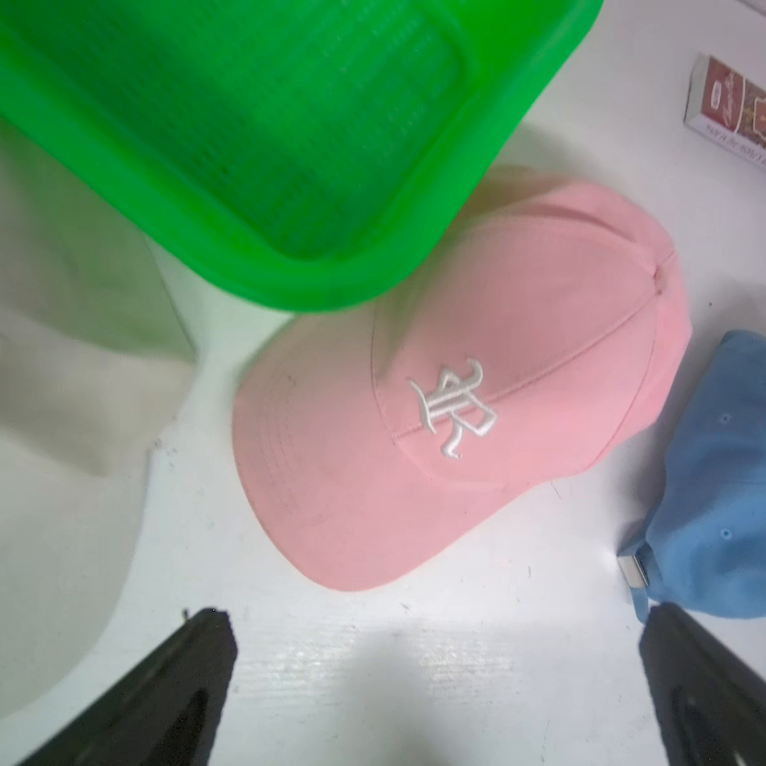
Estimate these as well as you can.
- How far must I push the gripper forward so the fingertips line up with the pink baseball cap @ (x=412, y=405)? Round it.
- Approximately 0.13 m.
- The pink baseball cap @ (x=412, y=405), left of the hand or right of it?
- Should be left.
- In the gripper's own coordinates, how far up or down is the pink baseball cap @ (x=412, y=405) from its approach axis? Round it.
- The gripper should go 0.02 m down.
